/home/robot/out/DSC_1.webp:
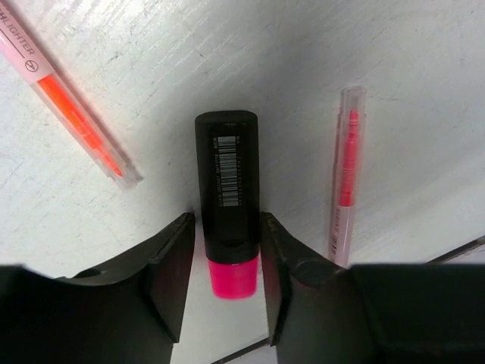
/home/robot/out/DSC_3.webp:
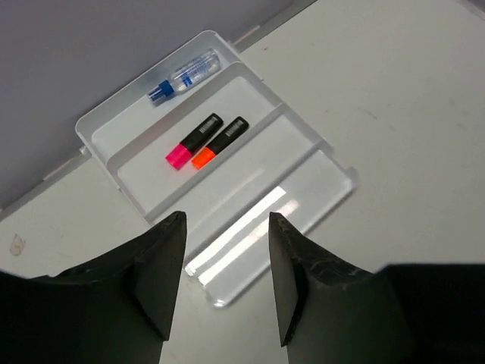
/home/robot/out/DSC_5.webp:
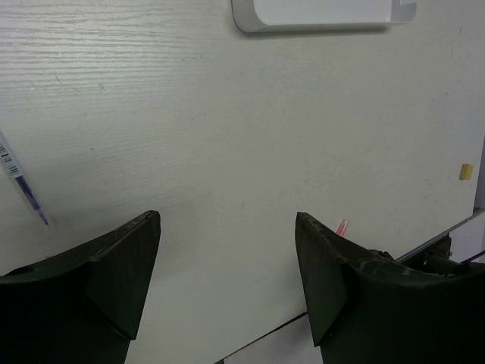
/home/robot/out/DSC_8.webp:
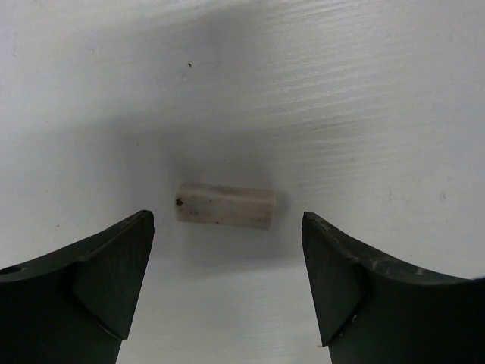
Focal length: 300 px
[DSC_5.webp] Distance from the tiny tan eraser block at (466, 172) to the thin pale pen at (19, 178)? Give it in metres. It comes to 0.782 m.
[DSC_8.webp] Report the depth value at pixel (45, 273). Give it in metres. Looks like 0.070 m.
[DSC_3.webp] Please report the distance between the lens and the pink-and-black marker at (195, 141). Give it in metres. That's 0.452 m.
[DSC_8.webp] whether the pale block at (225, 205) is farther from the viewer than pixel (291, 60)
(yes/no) Yes.
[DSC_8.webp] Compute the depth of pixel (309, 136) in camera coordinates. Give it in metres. It's 0.151 m away.
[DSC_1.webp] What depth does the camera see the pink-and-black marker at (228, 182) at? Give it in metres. 0.121 m or so.
